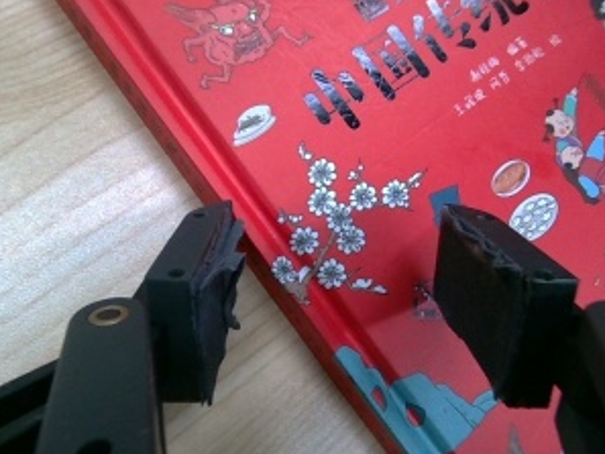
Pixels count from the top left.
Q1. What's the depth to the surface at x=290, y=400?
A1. Somewhere near 106 millimeters.

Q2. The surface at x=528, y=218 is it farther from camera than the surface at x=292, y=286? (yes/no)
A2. yes

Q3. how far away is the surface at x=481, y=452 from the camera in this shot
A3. That's 96 millimeters.

